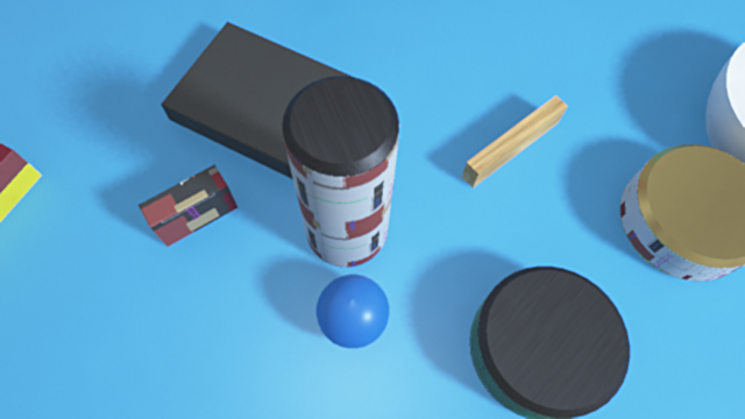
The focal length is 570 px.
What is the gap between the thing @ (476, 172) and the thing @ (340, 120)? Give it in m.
0.06 m.
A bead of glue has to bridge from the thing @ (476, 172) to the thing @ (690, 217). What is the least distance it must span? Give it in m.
0.06 m.
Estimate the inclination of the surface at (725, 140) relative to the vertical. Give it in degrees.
12°.
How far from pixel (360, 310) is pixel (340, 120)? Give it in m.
0.11 m.
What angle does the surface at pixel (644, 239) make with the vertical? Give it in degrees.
0°.
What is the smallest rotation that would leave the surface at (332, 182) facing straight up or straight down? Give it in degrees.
90°.
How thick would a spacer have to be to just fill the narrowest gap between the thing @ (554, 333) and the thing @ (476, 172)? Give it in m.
0.07 m.
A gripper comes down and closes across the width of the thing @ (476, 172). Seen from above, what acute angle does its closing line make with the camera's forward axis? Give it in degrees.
39°.
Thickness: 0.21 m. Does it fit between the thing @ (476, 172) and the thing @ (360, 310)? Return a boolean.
False
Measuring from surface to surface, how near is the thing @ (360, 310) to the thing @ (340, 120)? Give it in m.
0.01 m.
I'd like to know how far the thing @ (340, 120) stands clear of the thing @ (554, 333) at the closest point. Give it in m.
0.07 m.
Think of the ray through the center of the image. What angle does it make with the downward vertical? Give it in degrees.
24°.
